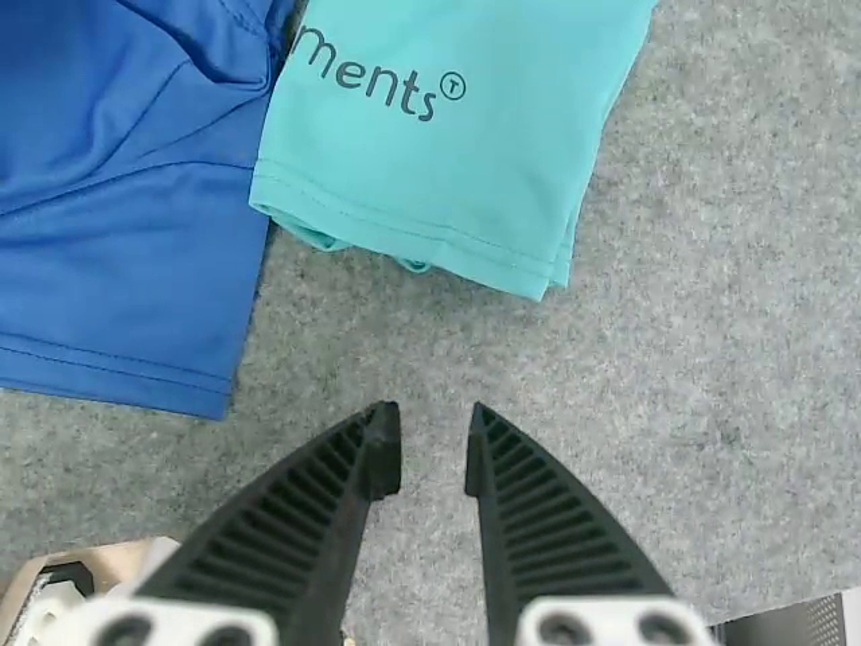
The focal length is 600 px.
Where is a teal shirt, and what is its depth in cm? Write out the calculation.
Location: (444, 147)
Endpoints: (280, 77), (597, 150)
Span in the image = √((597 - 280)² + (150 - 77)²) = 325 px
Physical span ≈ 13.5 cm
Depth = focal length · physical span / span in the image = 600 · 13.5 / 325 = 24.9 cm
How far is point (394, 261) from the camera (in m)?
0.269
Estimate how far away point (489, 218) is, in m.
0.251
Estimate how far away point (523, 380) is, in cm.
29.0
